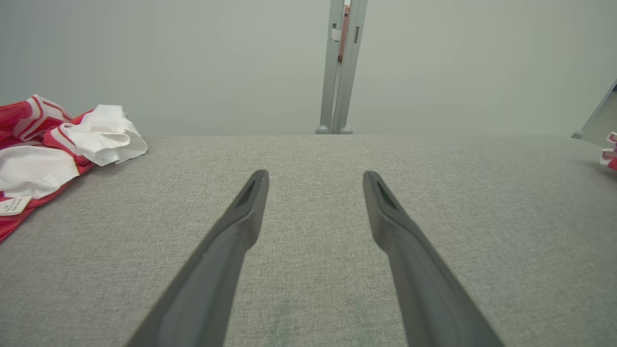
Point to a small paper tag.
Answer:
[14, 205]

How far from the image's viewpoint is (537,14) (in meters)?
0.581

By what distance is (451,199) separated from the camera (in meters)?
0.247

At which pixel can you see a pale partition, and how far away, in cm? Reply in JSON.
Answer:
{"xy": [193, 62], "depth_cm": 54.9}

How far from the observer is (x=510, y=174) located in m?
0.299

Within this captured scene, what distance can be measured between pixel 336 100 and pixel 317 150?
0.365m

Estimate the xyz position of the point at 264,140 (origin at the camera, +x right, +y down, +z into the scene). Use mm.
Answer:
(-62, -37, 348)

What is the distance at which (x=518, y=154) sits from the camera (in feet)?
1.180

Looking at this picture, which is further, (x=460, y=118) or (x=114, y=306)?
(x=460, y=118)

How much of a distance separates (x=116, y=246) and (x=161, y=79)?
508 mm

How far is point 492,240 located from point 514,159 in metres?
0.209

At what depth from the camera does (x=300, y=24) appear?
53.5cm

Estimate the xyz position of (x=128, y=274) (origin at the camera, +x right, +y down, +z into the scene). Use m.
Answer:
(-0.127, 0.077, 0.163)

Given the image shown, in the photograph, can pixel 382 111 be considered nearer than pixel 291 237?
No

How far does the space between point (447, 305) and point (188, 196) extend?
23.1cm

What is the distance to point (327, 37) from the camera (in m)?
0.559

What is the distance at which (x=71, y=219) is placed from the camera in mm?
201

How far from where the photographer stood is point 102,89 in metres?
0.550

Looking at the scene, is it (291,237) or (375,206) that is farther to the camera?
(291,237)
